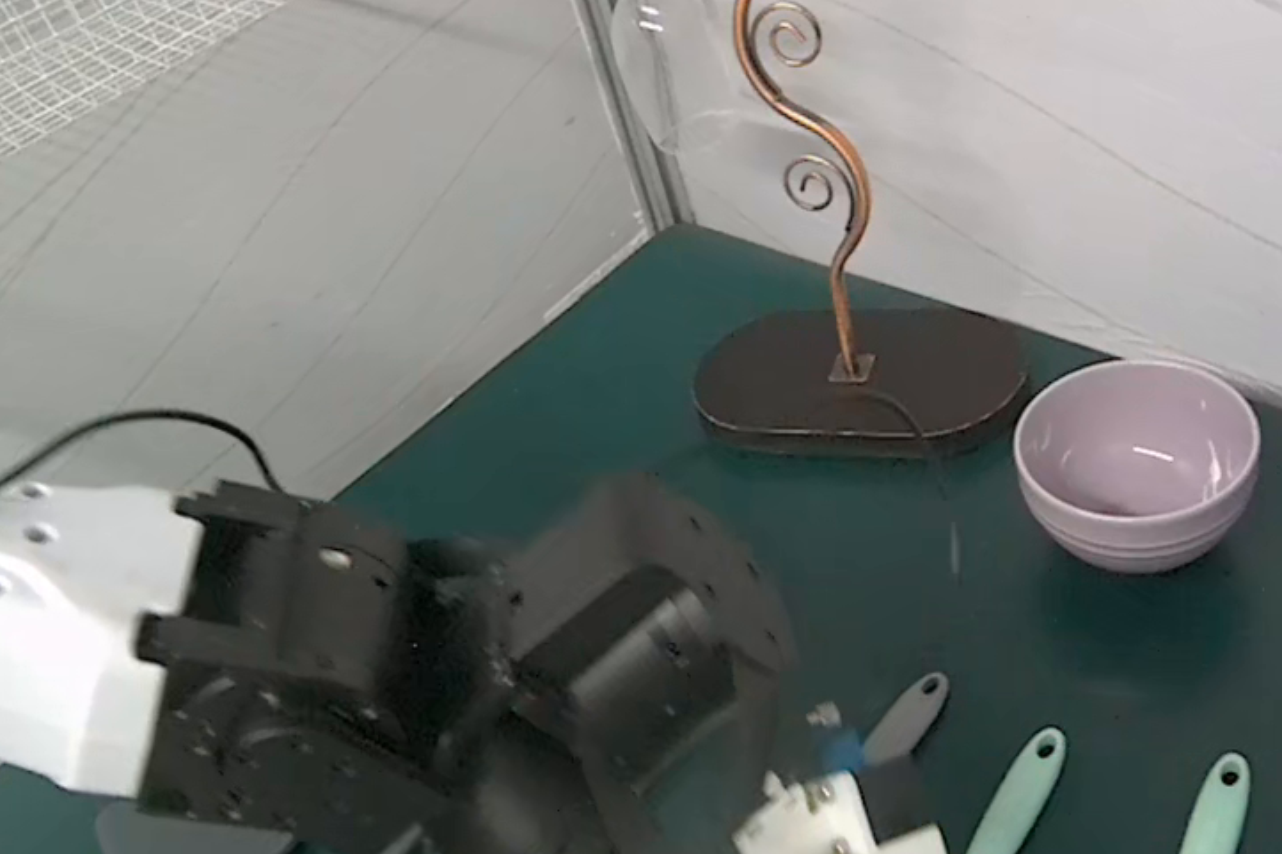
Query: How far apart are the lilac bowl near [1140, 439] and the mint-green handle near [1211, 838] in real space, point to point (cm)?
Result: about 20.6 centimeters
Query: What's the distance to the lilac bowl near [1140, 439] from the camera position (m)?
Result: about 0.637 meters
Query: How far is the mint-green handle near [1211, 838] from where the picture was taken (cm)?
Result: about 50.3 centimeters
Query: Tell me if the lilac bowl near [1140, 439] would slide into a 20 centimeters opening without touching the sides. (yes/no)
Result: yes
